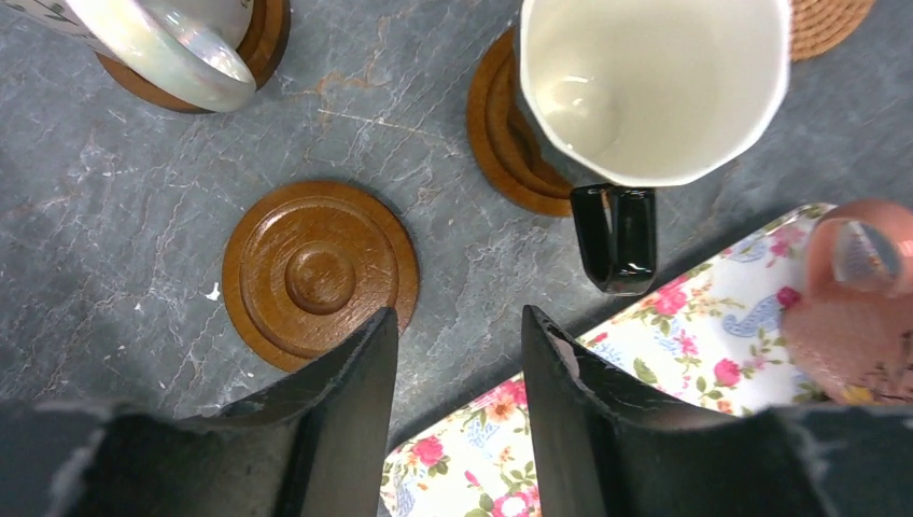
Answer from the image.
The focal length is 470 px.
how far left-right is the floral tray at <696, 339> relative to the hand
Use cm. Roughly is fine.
right: 13 centimetres

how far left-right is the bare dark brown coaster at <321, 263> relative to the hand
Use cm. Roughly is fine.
left: 8 centimetres

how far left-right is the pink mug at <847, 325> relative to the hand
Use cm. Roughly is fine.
right: 17 centimetres

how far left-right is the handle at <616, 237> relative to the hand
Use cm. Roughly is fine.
right: 5 centimetres

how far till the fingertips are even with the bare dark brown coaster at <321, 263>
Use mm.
84 millimetres

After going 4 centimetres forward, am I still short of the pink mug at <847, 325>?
nope

